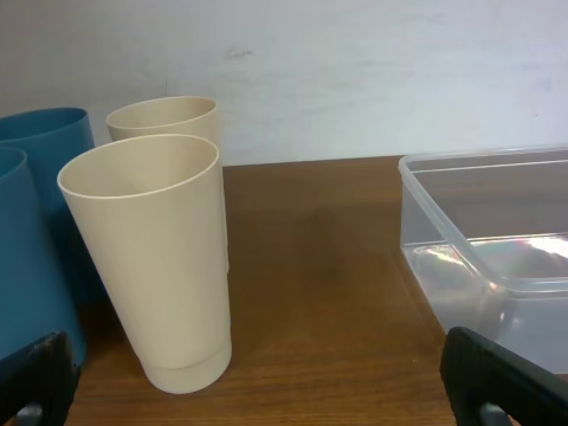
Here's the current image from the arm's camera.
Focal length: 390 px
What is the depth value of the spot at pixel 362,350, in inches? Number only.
11.9
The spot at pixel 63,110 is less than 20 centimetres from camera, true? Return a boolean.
False
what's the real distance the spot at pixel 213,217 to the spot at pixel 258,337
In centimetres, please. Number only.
14.4
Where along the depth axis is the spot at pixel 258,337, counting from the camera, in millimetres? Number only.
316
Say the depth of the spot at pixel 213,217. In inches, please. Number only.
8.5
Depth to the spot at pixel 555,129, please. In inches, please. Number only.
24.9
